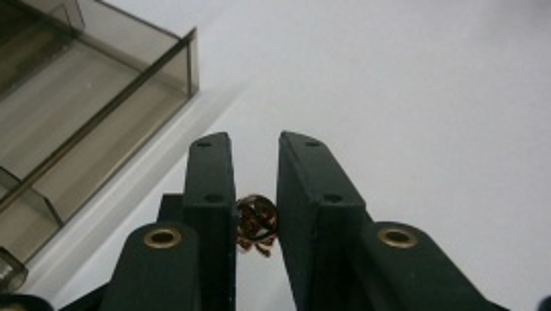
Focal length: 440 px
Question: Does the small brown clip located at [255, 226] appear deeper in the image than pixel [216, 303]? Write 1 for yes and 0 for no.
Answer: 1

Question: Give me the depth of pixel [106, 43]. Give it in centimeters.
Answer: Depth: 18.8 centimetres.

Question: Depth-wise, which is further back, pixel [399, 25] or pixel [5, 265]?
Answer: I'd go with pixel [399, 25].

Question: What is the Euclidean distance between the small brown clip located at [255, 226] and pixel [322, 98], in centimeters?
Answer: Roughly 9.8 centimetres.

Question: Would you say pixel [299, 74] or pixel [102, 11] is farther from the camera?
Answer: Looks like pixel [299, 74].

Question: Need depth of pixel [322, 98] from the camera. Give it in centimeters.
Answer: 18.9 centimetres from the camera.

